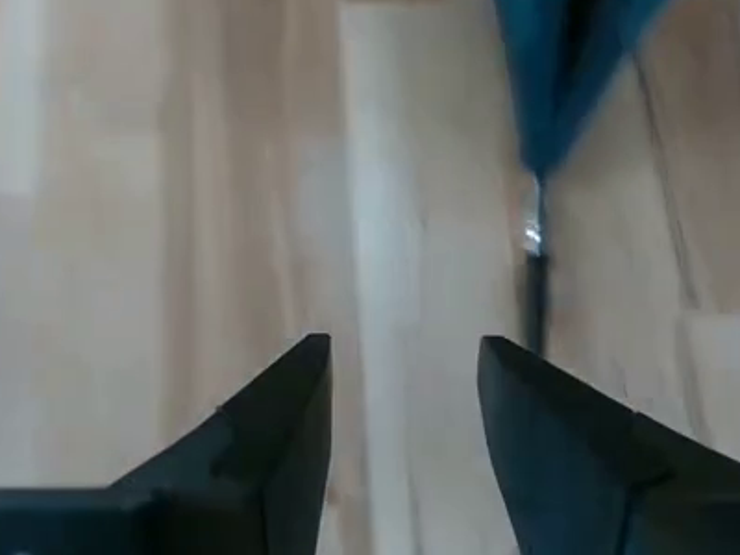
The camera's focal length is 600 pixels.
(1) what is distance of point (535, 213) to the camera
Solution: Approximately 17.1 centimeters.
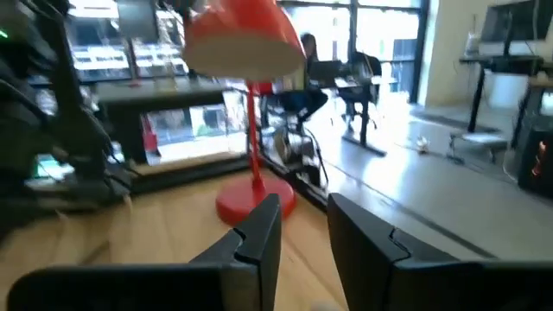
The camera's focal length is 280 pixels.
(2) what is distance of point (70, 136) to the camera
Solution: Approximately 47.3 centimeters.
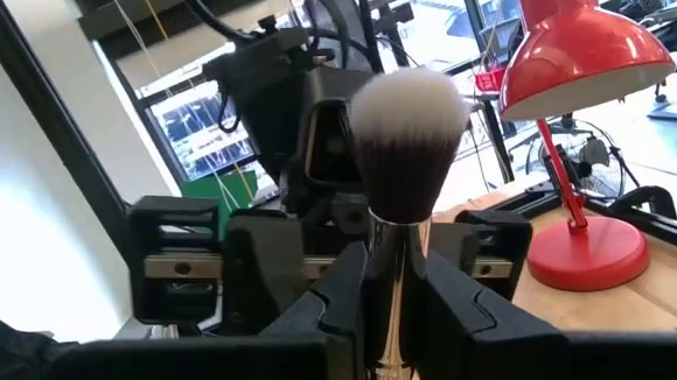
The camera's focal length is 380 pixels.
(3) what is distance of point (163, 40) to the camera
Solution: Approximately 298.5 centimeters.
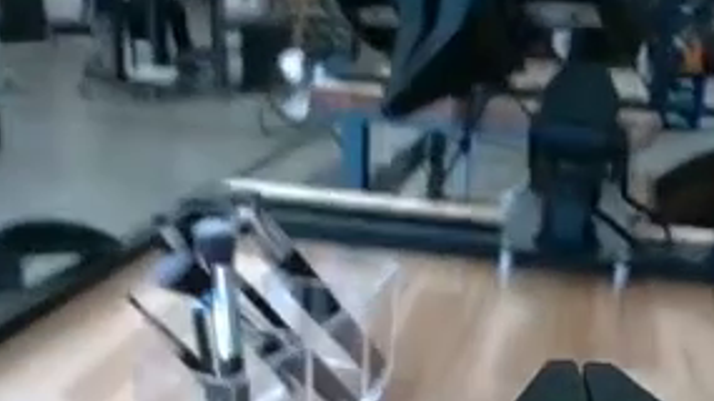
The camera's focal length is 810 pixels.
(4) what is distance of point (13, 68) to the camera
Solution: Approximately 521.2 centimeters.
